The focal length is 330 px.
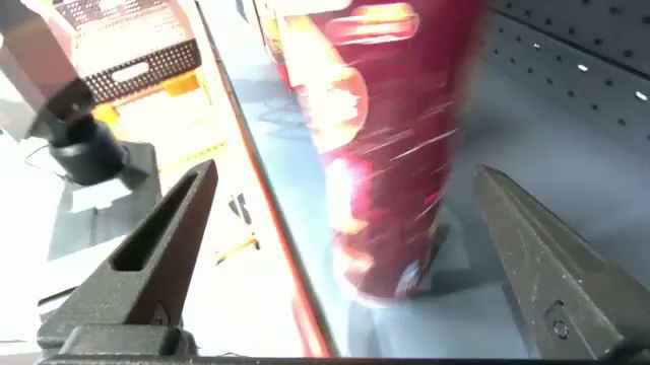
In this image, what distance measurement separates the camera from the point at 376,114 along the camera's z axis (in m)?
0.112

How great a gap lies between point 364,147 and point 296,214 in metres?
0.175

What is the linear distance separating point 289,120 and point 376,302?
0.231 m

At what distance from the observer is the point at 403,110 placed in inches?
4.31

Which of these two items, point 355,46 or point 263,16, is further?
point 263,16

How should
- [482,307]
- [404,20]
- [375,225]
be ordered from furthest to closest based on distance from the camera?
[482,307], [375,225], [404,20]

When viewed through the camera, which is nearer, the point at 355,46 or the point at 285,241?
the point at 355,46

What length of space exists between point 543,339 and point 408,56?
0.082m

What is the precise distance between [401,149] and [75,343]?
0.104 metres

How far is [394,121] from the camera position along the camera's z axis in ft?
0.371

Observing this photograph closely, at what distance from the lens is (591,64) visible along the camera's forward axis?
28.5 cm

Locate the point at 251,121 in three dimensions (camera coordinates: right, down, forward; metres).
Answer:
(-0.086, -0.070, 0.392)

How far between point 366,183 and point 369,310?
0.413 feet

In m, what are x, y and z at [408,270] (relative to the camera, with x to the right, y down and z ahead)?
(0.049, 0.052, 0.194)

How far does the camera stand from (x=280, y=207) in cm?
30.1

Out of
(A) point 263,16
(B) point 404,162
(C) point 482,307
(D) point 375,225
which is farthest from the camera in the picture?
(A) point 263,16

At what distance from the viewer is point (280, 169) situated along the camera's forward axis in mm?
329

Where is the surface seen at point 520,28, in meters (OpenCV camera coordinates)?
(0.202, -0.157, 0.342)

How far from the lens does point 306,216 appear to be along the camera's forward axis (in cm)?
28.6

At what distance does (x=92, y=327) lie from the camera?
0.061 metres

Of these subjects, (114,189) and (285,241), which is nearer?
(285,241)

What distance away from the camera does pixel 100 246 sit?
0.421 metres

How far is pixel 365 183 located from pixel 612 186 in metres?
0.258
